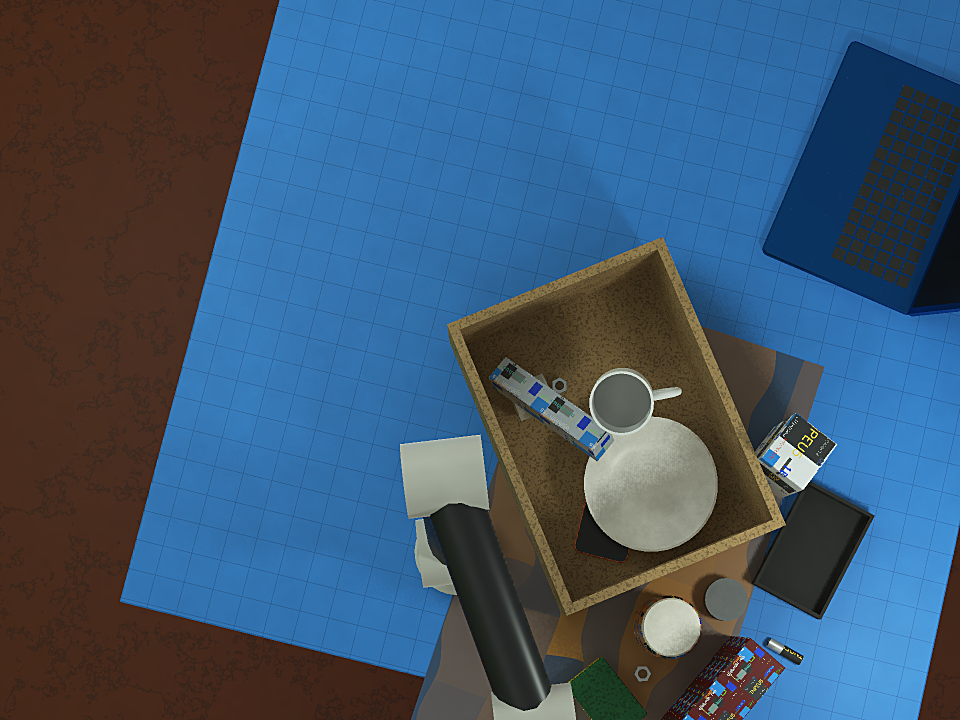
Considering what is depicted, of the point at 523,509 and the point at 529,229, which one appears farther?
the point at 529,229

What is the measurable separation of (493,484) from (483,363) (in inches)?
6.50

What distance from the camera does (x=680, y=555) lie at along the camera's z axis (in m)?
2.71

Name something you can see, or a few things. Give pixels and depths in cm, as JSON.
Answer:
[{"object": "tray", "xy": [813, 550], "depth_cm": 271.1}, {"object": "box", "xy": [551, 408], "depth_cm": 262.6}]

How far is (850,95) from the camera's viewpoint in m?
2.78

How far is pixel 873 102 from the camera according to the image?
277.8 cm

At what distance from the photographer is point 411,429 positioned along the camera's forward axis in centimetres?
273.7

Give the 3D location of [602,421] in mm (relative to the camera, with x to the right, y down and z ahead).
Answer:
(158, 80, 2607)

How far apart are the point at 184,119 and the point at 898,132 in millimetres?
1429

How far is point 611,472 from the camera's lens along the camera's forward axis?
8.880ft

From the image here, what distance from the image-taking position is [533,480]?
272.4cm

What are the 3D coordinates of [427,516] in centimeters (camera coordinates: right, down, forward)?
(-6.0, 18.0, 232.0)

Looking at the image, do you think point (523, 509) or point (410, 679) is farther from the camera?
point (410, 679)

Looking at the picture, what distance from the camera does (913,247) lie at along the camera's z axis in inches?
108.38

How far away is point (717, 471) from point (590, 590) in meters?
0.23

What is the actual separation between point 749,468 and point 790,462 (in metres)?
0.07

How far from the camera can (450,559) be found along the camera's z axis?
2.31 meters
